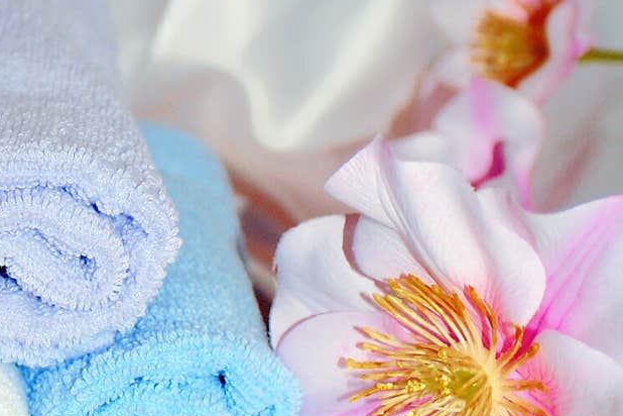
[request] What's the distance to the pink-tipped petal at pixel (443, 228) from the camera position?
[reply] 0.482 metres
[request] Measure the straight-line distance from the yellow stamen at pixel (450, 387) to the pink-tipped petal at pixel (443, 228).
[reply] 0.037 metres
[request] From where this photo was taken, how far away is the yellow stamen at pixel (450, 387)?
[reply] 0.490 metres
